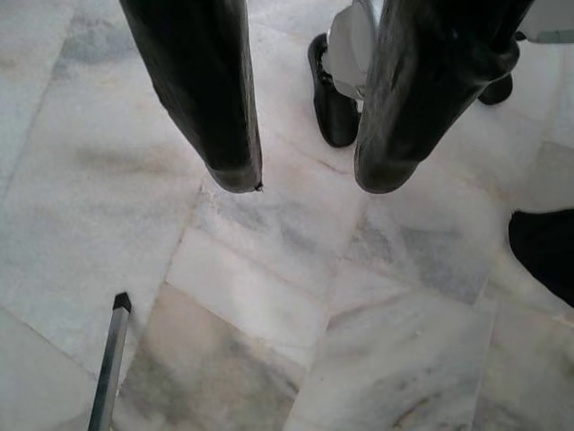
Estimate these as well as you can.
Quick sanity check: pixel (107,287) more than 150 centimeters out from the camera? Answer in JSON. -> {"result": false}
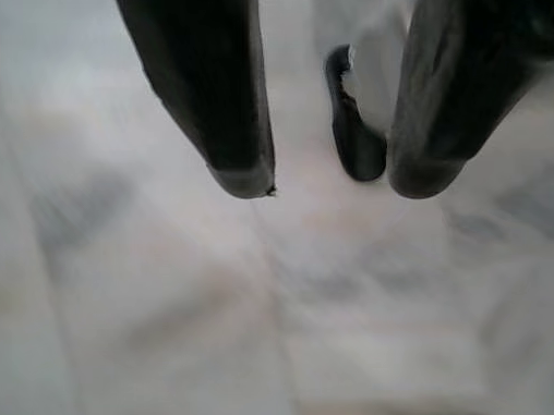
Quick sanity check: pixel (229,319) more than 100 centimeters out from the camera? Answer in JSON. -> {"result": false}
